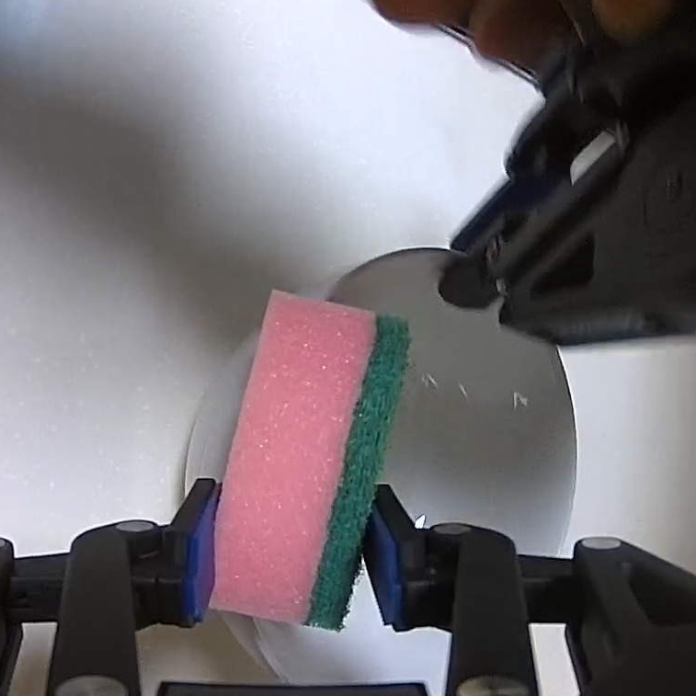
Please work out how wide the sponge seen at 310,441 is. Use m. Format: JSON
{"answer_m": 0.029}
